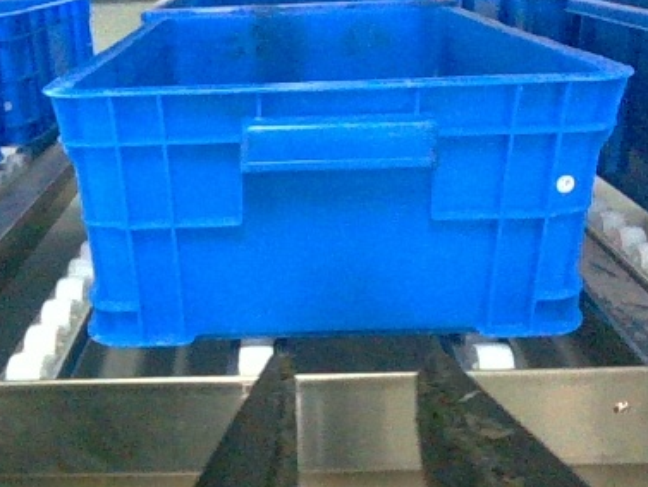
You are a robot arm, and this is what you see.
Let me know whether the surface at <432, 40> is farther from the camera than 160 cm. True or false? false
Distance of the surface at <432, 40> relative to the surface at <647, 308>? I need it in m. 0.379 m
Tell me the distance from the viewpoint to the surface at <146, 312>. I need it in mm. 406 mm
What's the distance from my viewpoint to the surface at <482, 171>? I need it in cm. 38.8 cm
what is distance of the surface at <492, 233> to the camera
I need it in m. 0.408 m
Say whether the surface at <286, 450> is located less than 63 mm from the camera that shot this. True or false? false
